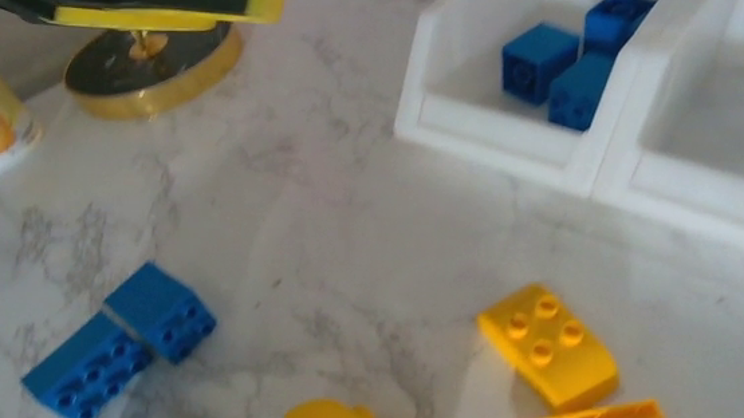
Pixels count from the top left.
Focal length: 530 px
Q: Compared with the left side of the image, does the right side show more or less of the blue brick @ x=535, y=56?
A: more
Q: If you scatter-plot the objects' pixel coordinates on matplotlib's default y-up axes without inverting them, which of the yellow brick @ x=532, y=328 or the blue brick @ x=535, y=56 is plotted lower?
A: the blue brick
